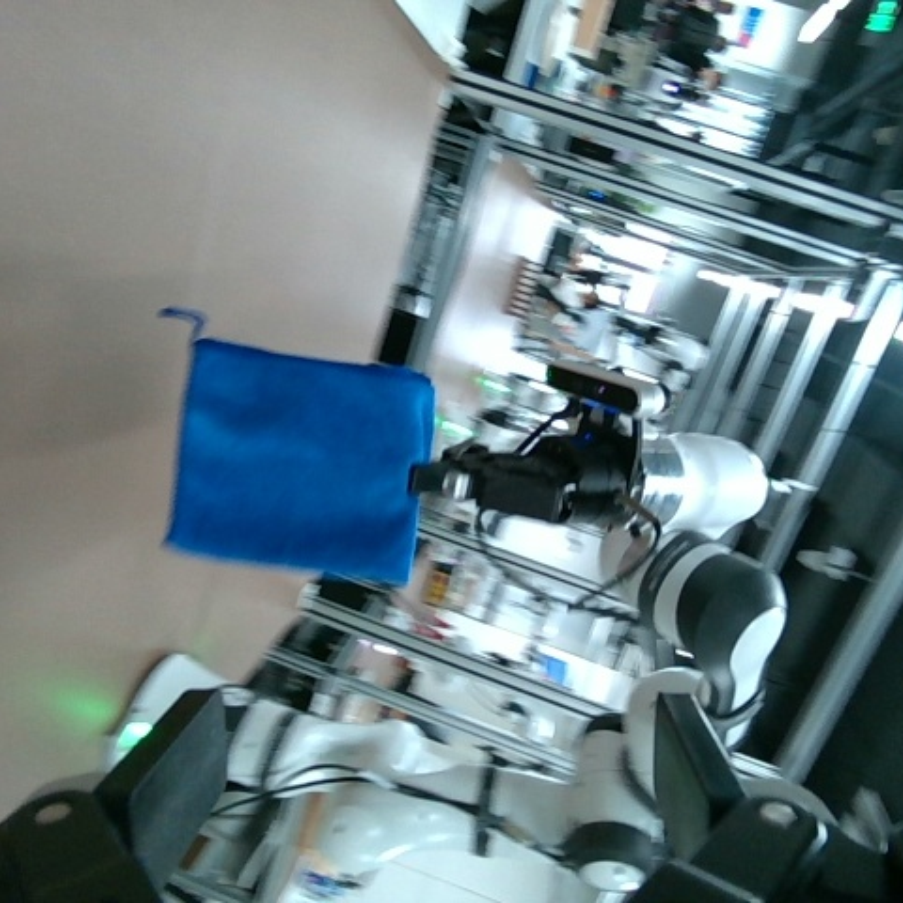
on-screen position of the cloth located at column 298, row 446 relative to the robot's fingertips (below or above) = above
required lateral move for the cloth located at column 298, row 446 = left
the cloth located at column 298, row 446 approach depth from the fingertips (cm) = 39
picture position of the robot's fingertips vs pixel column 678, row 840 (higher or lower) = higher
